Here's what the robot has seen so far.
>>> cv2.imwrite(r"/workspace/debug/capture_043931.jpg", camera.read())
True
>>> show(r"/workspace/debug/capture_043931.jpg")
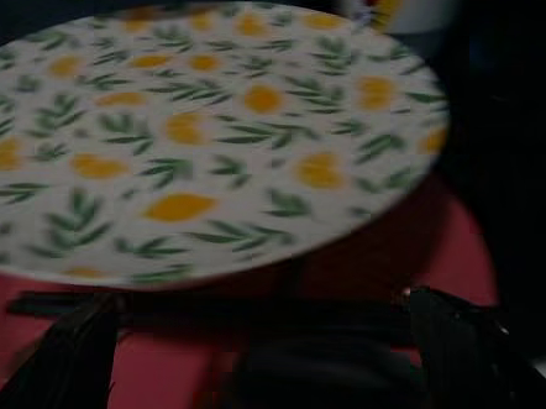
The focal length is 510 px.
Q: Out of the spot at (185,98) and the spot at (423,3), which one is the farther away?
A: The spot at (423,3)
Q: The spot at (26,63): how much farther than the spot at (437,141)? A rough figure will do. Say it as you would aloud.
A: Six centimetres
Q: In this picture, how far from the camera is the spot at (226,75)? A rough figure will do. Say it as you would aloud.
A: Twenty-three centimetres
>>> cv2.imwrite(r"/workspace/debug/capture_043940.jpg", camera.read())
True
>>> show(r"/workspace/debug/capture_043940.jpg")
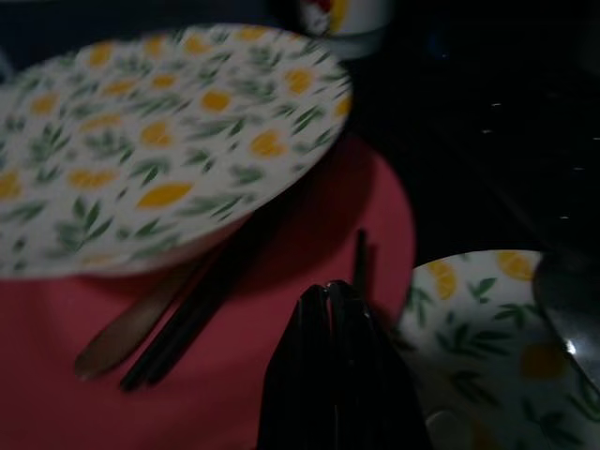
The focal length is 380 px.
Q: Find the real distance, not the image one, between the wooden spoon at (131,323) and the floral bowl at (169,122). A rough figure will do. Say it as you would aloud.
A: Ten centimetres
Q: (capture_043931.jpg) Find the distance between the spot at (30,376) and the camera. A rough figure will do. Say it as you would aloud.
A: Seven centimetres
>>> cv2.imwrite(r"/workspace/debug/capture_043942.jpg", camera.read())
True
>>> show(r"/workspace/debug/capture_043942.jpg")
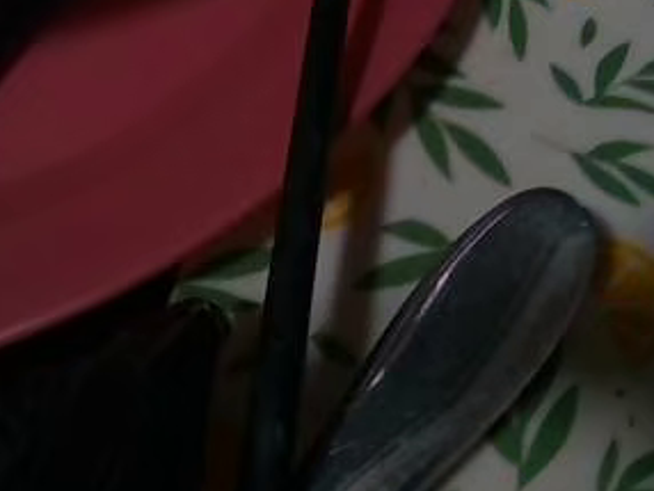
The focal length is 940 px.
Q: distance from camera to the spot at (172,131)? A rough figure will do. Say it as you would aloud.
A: Fourteen centimetres
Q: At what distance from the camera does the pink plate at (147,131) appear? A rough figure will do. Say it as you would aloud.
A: Fifteen centimetres
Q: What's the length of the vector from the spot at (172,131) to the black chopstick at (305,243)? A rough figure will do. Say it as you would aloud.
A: Four centimetres
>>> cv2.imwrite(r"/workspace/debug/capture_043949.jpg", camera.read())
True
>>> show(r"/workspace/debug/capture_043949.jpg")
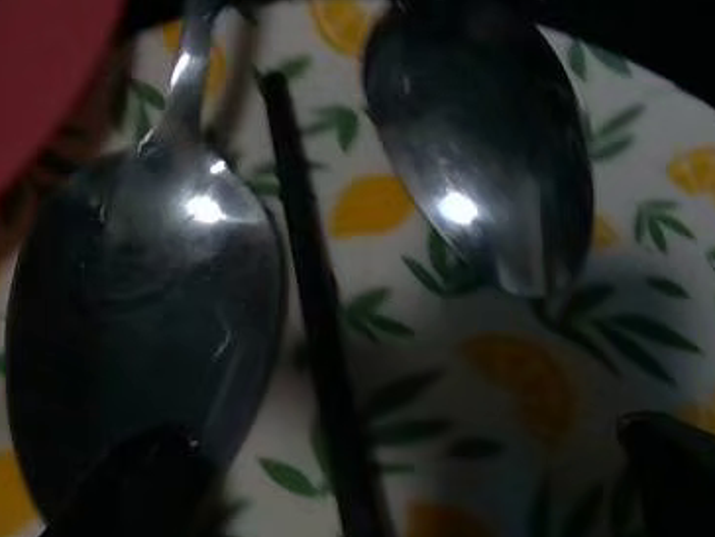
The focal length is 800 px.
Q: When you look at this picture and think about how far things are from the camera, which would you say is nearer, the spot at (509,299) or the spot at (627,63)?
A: The spot at (509,299)
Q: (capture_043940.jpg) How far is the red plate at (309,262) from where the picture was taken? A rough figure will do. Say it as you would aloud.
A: Eighteen centimetres
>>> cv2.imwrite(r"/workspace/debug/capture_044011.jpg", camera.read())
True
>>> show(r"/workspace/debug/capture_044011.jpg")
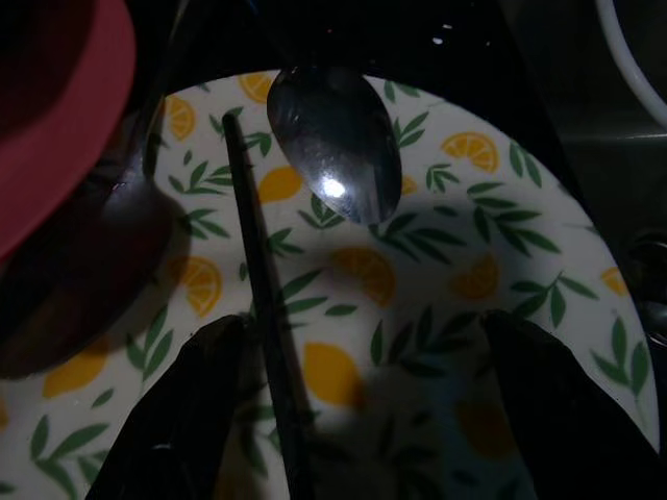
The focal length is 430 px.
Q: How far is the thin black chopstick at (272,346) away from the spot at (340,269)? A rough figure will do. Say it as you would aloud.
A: Three centimetres
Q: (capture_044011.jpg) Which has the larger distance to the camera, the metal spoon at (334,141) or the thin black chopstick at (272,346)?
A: The metal spoon
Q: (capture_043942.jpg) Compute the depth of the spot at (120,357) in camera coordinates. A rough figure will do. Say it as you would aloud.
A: Nine centimetres
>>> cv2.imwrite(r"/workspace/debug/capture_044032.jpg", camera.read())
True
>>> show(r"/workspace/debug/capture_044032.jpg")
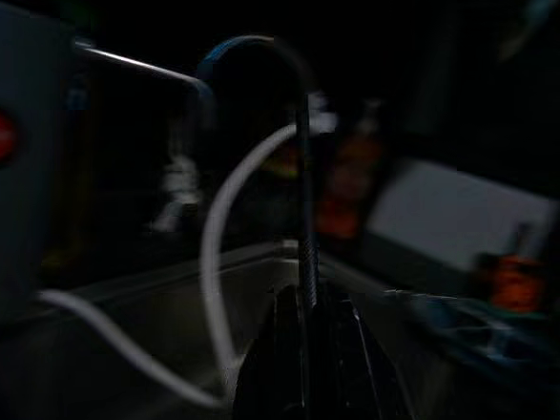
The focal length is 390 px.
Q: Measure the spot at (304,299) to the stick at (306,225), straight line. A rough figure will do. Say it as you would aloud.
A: Three centimetres
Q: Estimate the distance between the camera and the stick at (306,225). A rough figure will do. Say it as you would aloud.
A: Twelve centimetres
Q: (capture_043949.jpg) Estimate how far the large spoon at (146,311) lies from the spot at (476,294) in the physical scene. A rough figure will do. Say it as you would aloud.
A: Six centimetres
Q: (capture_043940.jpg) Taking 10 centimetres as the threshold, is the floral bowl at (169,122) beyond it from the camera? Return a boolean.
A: True
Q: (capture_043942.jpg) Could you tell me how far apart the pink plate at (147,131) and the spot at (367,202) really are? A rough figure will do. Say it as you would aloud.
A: Four centimetres
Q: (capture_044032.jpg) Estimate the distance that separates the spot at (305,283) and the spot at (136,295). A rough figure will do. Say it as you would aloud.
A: Thirty-eight centimetres
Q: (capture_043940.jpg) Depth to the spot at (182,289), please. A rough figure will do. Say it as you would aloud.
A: Seventeen centimetres
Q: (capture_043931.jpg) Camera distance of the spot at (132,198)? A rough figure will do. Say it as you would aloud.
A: Sixteen centimetres
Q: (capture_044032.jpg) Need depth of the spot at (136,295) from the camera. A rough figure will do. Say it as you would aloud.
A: Forty-three centimetres
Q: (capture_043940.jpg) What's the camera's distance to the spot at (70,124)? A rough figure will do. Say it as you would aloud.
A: Nineteen centimetres
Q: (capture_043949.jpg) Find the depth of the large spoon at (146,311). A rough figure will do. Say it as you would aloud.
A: Thirteen centimetres
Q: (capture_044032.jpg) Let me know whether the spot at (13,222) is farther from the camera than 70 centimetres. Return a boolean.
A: False
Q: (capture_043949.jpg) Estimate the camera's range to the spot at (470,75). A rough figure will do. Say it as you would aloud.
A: Sixteen centimetres
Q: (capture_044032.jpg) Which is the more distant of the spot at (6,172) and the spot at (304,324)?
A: The spot at (6,172)
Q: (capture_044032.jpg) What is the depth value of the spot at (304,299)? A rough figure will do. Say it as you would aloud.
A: Ten centimetres
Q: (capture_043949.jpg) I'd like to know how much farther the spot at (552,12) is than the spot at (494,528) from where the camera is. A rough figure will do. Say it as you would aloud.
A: Seven centimetres
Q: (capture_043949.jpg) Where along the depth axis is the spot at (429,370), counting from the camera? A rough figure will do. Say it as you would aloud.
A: Fourteen centimetres
